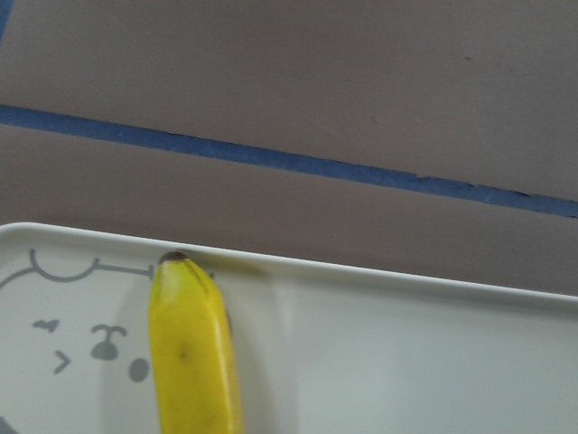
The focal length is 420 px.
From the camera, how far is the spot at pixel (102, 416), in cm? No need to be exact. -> 19
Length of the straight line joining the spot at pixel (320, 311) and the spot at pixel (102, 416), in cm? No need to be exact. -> 11
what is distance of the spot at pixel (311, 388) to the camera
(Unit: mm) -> 204
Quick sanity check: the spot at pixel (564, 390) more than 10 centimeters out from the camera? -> yep
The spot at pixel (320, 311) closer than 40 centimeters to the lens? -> yep
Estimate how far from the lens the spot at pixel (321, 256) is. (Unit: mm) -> 218
